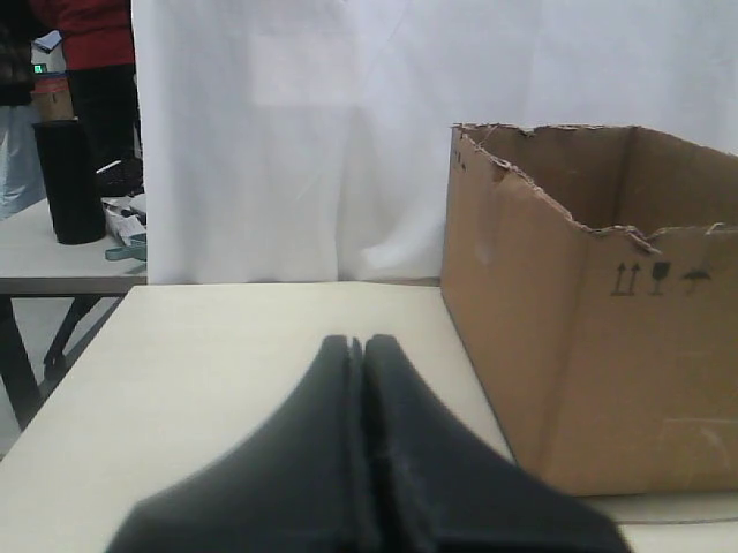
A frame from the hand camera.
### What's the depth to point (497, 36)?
About 601 millimeters

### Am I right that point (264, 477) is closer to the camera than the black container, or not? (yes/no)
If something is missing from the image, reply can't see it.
Yes

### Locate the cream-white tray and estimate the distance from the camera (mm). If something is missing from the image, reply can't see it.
can't see it

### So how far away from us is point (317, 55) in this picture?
About 605 millimeters

